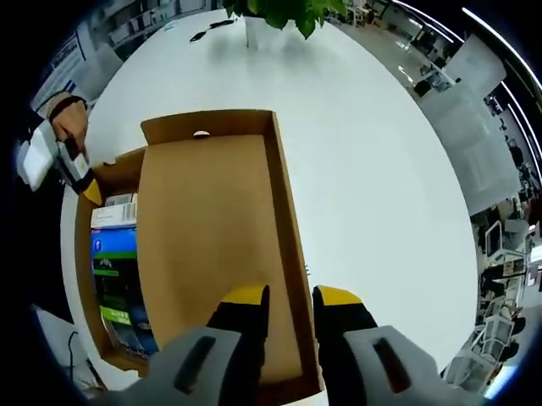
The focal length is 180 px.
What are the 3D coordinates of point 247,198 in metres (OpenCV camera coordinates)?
(-0.036, -0.008, 0.178)

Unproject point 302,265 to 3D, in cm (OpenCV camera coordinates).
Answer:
(1.5, 4.7, 13.7)

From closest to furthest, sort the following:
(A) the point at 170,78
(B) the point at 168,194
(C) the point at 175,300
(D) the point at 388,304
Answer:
(C) the point at 175,300 < (B) the point at 168,194 < (D) the point at 388,304 < (A) the point at 170,78

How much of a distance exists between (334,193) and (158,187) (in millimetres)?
249

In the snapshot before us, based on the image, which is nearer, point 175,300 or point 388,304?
point 175,300

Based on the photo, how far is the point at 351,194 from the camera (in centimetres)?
28.5

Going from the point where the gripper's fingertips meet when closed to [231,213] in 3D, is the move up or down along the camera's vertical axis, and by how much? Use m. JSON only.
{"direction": "up", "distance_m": 0.049}

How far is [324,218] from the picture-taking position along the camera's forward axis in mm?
266

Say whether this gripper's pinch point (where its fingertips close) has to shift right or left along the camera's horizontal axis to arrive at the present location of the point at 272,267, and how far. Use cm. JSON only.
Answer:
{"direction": "left", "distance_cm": 2.2}

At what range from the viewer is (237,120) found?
6.86 inches

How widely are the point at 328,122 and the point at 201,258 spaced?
327 millimetres

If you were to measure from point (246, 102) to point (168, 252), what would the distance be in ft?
1.010

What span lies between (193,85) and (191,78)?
4.1cm

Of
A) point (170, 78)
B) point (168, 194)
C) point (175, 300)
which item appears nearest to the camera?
point (175, 300)

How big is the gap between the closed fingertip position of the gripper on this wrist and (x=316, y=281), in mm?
127

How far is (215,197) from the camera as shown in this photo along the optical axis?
0.169 m

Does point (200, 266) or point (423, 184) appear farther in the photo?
point (423, 184)

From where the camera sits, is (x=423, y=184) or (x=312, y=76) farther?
(x=312, y=76)

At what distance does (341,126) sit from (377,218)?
19.7 cm

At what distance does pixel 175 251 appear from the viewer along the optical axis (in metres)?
0.144

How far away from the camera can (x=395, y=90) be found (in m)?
0.441

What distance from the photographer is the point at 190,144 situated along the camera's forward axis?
175 millimetres

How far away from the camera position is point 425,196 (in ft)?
1.048

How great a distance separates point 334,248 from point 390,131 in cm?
32.9

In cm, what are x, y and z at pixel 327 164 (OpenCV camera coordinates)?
(7.5, -7.2, 29.4)

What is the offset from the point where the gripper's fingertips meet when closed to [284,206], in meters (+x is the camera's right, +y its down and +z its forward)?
(-0.011, -0.055, 0.030)

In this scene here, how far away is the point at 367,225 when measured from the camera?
10.80 inches
